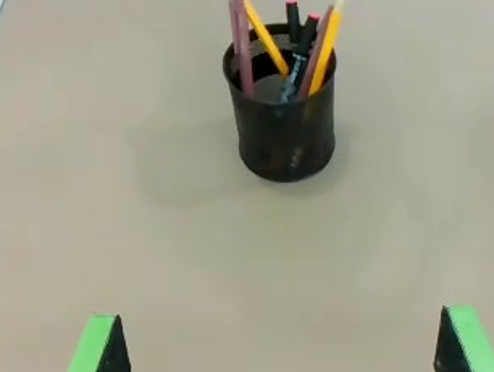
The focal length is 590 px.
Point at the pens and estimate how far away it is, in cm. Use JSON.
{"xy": [294, 21], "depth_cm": 42.8}
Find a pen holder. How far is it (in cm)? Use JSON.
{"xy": [283, 112], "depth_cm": 41.0}
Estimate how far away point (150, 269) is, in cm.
44.0
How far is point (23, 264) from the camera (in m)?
0.448
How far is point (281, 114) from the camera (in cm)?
41.2
